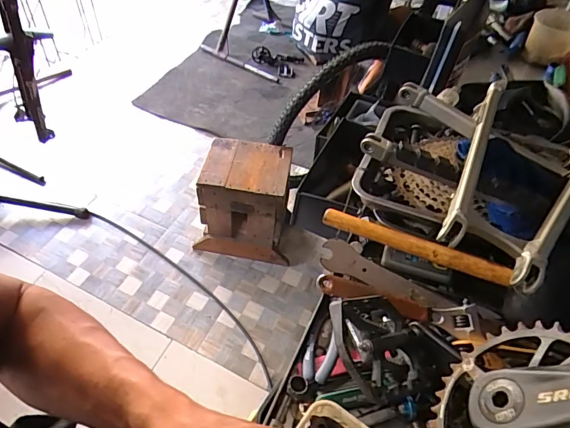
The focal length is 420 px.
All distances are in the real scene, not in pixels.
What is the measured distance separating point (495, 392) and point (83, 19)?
9.289 ft

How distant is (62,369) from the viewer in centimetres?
30.4

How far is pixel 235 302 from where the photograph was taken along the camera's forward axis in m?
1.552

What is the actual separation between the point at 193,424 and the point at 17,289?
0.224 meters

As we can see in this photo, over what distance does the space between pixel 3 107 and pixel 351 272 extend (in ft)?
7.368

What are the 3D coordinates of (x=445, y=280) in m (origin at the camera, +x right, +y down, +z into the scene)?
(0.229, 0.096, 0.638)

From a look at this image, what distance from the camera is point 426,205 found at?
0.659m

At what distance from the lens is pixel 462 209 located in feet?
1.663

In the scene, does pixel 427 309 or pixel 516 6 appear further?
pixel 516 6

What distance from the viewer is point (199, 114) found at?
225.0cm

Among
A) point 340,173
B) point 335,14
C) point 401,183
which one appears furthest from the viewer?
point 335,14

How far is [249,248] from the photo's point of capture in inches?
63.93

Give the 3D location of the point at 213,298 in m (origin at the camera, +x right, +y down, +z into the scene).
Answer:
(-0.275, 0.317, 1.556)

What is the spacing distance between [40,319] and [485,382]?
34.2cm

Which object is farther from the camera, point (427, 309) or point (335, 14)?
point (335, 14)

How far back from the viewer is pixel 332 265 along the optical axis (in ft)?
2.047

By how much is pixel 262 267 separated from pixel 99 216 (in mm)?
742

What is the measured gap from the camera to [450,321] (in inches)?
23.11

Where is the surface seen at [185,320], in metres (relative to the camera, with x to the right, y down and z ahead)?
(-0.366, 0.385, 1.492)

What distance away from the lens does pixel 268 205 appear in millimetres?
1417

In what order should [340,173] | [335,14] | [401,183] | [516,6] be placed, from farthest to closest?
[335,14]
[516,6]
[340,173]
[401,183]

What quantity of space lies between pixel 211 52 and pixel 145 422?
2.601 meters

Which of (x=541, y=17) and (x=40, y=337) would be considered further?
(x=541, y=17)
